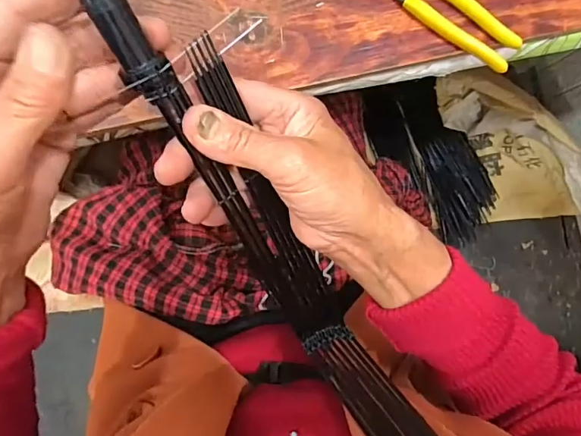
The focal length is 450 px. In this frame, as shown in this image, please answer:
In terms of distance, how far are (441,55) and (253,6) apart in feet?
0.557

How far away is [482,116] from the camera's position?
1083mm

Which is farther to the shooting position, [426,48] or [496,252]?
[496,252]

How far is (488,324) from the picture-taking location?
0.283 metres

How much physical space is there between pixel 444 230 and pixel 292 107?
960 millimetres

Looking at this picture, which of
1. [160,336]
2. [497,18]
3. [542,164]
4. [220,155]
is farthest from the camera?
[542,164]

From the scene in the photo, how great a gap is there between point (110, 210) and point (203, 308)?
15.1 centimetres

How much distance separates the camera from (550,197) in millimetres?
1083

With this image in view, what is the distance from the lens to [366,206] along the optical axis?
0.238 metres

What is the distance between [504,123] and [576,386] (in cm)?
92.3

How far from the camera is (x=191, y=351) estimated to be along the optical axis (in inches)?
16.90

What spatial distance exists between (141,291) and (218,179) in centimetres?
27.7

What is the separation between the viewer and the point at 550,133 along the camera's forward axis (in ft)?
3.064

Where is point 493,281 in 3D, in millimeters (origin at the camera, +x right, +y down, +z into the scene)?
(538, 166, 1146)

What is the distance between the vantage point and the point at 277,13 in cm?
37.6

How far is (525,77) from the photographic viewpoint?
116.5 cm

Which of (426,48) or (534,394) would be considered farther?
(426,48)

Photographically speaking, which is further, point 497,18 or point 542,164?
point 542,164

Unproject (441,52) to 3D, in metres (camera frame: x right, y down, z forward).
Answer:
(0.136, -0.148, 0.383)

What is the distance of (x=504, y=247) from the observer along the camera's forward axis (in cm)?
114.5

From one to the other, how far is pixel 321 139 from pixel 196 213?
0.078 meters

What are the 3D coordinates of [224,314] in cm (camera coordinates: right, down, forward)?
(-6.7, 10.1, 49.9)

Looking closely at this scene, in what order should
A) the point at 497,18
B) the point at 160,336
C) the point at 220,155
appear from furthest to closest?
the point at 160,336 > the point at 497,18 > the point at 220,155
